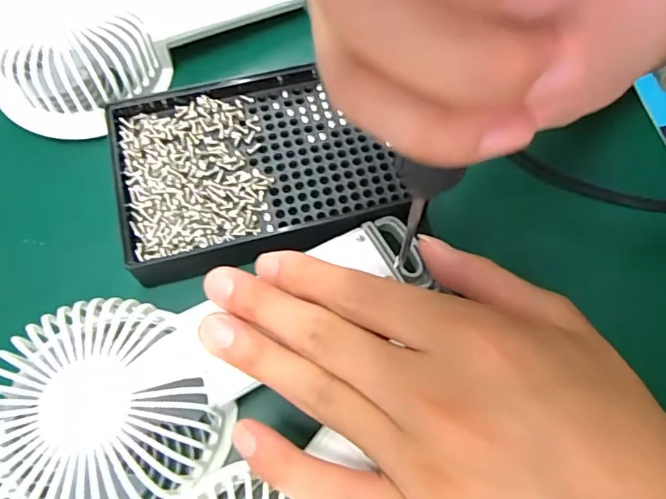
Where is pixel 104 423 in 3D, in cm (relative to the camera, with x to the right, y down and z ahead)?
(-7.7, 5.9, 16.3)

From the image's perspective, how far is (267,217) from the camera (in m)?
0.22

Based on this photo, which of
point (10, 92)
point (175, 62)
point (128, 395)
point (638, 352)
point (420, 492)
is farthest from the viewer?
point (175, 62)

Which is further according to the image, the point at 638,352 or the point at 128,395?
the point at 638,352

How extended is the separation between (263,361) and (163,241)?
8.1 centimetres

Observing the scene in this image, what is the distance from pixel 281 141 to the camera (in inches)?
9.45

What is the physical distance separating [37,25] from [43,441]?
197mm

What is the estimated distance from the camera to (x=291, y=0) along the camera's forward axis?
0.898ft

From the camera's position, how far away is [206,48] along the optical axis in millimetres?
275

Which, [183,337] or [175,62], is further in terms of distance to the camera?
[175,62]

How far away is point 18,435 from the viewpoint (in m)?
0.16

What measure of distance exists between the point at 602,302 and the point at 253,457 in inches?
6.77

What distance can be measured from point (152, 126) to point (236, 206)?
2.45 inches

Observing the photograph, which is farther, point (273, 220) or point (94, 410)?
point (273, 220)

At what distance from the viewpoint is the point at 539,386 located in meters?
0.14

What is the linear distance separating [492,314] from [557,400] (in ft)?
0.10

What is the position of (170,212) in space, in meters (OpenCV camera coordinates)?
(-0.073, -0.016, 0.221)

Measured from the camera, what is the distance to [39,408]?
163 millimetres

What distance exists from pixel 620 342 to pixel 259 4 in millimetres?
245

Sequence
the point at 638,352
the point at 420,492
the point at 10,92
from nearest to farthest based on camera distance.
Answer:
the point at 420,492
the point at 638,352
the point at 10,92

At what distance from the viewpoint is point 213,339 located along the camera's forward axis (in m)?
0.17

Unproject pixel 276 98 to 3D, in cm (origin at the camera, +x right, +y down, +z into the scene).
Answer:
(-2.9, -7.7, 25.0)

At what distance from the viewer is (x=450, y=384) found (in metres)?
0.14
